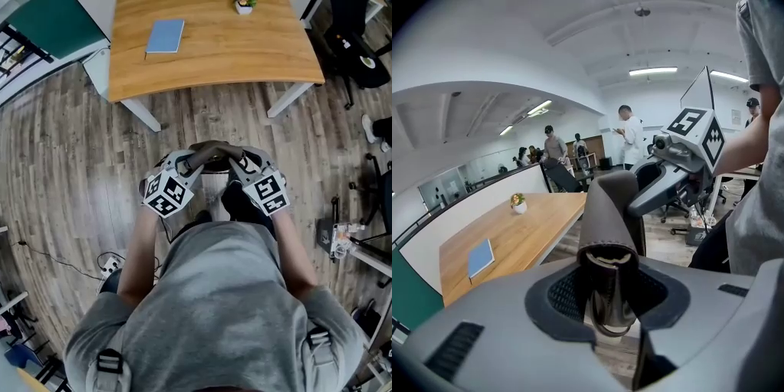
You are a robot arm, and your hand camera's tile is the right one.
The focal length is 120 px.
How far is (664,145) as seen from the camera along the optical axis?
14.7 cm

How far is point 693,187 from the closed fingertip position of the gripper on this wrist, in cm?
15.1

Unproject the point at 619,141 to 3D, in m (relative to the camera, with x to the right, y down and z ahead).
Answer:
(1.201, -2.160, 4.149)

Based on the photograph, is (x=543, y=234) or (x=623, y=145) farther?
(x=623, y=145)

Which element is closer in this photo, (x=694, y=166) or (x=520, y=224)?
(x=694, y=166)

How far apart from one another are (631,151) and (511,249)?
155.9cm

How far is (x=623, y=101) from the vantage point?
3.305 m

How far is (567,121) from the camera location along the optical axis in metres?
4.719

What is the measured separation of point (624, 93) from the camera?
10.321 feet

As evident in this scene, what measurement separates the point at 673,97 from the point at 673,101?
16.3 cm

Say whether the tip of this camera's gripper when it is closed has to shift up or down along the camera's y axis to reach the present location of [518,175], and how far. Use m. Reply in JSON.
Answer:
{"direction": "up", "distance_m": 0.300}

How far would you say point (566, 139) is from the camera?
5.063 meters

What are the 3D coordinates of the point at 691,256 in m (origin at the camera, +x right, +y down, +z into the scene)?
(1.010, 0.625, 0.807)

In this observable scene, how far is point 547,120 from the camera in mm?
5048

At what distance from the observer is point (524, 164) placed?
3.226 m

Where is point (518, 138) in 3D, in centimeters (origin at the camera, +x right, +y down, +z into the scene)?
(-421.9, -341.3, 612.3)

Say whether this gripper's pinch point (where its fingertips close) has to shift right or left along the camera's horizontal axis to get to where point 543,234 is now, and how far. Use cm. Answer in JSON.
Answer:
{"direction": "left", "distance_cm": 23.7}

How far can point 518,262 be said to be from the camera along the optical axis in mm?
393

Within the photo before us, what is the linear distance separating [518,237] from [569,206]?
13.50 inches

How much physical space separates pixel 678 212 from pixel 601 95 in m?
4.621

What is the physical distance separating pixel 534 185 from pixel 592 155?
3.906 meters

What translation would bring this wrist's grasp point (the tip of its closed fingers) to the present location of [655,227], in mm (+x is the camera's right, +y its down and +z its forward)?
(851, 368, 1212)

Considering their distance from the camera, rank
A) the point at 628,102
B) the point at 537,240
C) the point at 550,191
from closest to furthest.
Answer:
the point at 537,240
the point at 550,191
the point at 628,102

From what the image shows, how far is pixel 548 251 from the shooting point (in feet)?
1.571

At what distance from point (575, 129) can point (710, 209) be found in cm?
532.6

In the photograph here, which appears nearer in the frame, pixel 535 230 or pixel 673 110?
pixel 535 230

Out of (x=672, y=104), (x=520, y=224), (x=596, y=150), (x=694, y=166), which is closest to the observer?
(x=694, y=166)
